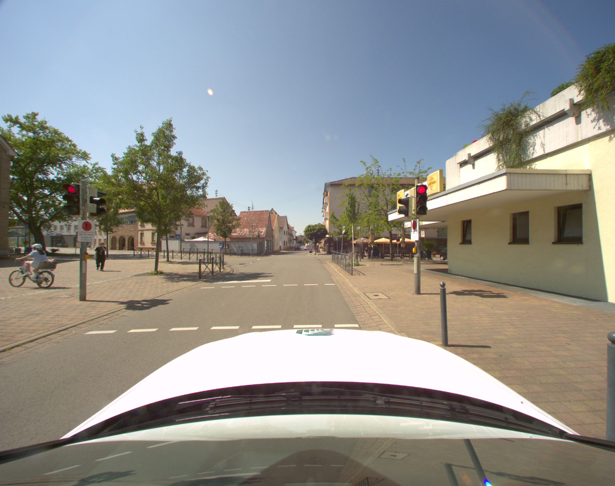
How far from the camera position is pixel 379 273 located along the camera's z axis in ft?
36.5

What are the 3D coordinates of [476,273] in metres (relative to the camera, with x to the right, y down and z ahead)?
(6.51, 1.26, 9.09)

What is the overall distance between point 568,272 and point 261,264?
55.5 feet

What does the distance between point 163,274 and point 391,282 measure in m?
11.3

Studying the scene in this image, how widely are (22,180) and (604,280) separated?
44472 mm

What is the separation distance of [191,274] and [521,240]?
14167 mm

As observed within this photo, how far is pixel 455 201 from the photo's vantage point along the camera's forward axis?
23.8 feet

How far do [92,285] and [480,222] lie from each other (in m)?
15.1

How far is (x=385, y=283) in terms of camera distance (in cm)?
826

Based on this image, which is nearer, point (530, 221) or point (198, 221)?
point (530, 221)

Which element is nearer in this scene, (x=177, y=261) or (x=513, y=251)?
(x=513, y=251)

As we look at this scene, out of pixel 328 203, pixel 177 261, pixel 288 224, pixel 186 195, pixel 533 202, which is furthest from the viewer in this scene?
pixel 288 224

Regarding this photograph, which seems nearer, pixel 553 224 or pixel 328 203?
pixel 553 224

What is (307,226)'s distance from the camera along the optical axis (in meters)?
38.5

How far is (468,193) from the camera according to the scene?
265 inches

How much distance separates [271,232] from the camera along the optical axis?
4281 centimetres

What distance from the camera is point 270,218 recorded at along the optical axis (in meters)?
42.1

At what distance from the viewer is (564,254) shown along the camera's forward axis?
6.10 m

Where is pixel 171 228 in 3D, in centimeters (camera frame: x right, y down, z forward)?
(-1308, -125, 2144)

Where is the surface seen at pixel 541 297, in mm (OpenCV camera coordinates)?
(5618, 1350, 5624)

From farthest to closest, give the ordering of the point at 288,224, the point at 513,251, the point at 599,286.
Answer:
the point at 288,224 → the point at 513,251 → the point at 599,286

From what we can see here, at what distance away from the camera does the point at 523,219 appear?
733 centimetres

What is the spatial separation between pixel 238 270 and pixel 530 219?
14.3 metres
